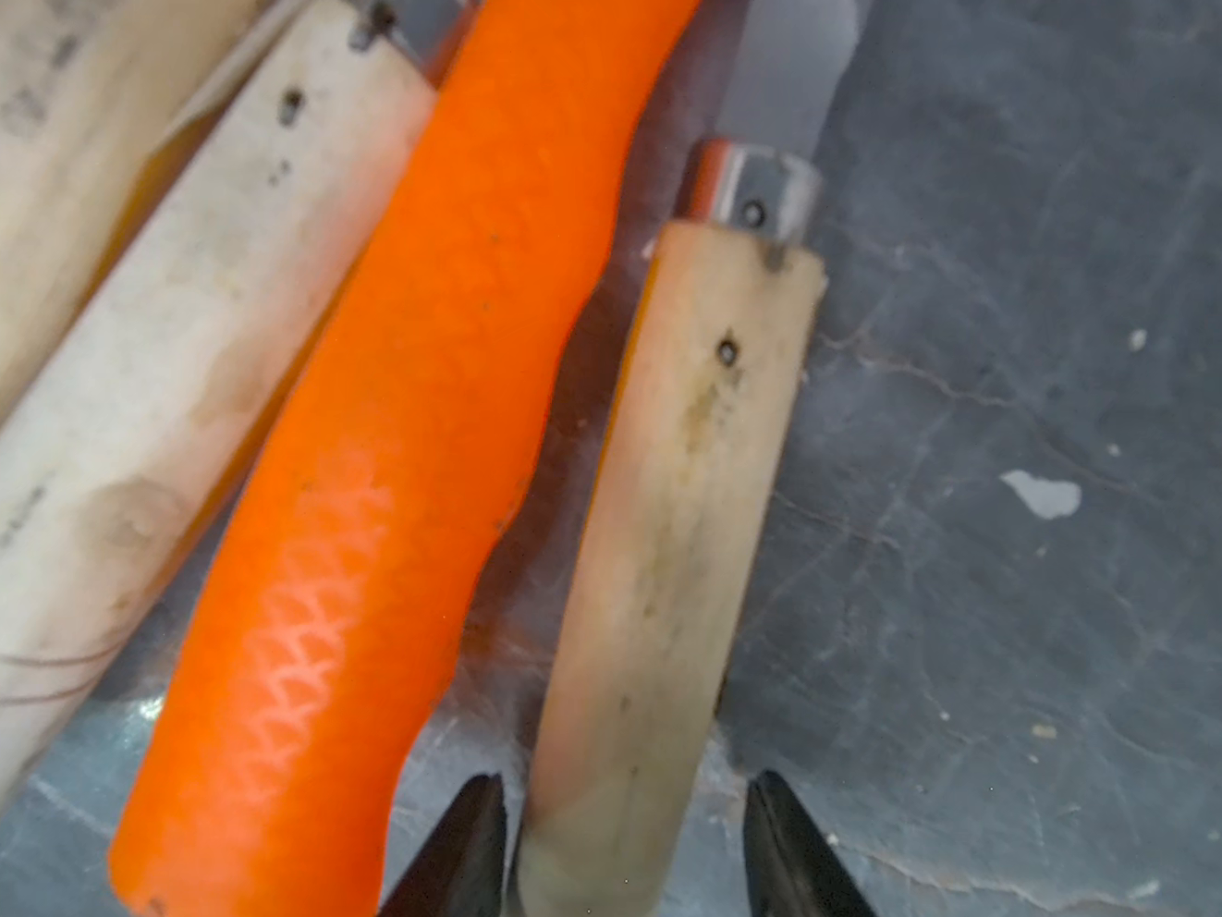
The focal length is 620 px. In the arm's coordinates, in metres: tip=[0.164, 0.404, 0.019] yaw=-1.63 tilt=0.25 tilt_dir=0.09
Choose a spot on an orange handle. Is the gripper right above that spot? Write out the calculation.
Orange handle: pixel (398, 457)
Spot straight below the gripper: (630, 808)
Offset right in the image ≈ -0.023 m
Offset up in the image ≈ 0.056 m
Image right, in the arm's axes = (cos(yaw), sin(yaw)) = (cos(-1.63), sin(-1.63)) = (-0.059, -0.998)
Image up, in the arm's axes = (-sin(yaw), cos(yaw)) = (0.998, -0.059)
Move = offset right × image right + offset up × image up = -0.023 × (-0.059, -0.998) + 0.056 × (0.998, -0.059) = (0.057, 0.020) m
Target = tip + move = (0.164, 0.404) + (0.057, 0.020) = (0.221, 0.424) m
Distance to move = √(0.057² + 0.020²) = 0.060 m
Lined up (within 0.02 m)? 0.060 ≥ 0.02, so no
